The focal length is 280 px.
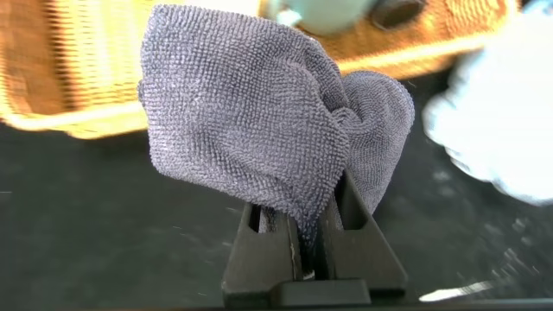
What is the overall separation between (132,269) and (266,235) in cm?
23.2

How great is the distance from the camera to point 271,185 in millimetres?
81

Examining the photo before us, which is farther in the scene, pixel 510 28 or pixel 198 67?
pixel 510 28

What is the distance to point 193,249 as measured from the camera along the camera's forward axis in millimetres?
258

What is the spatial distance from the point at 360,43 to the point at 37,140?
1.066ft

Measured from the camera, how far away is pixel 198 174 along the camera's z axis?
0.082 metres

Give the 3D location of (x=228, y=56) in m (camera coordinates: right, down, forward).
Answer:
(-0.012, -0.027, 0.077)

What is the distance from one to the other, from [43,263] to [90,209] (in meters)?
0.061

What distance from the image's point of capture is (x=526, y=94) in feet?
0.680

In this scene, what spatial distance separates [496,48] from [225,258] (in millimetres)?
283

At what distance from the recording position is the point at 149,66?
7.8 centimetres

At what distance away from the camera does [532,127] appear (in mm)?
212

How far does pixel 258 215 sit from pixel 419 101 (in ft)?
0.858

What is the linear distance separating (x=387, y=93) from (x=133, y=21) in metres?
0.256

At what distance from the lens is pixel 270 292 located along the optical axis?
0.198ft

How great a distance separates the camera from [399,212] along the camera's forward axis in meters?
0.273

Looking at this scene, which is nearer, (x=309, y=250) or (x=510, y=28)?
(x=309, y=250)

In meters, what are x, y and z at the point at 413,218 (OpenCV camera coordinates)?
(0.140, 0.064, 0.274)

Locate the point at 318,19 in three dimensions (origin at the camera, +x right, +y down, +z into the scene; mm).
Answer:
(40, -113, 233)

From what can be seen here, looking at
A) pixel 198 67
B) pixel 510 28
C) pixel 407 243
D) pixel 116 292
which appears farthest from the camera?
pixel 407 243

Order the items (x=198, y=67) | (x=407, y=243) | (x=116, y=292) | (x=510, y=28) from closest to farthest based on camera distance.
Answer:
1. (x=198, y=67)
2. (x=510, y=28)
3. (x=116, y=292)
4. (x=407, y=243)

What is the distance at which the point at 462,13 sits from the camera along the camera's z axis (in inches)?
10.28

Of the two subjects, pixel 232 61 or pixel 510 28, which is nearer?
pixel 232 61
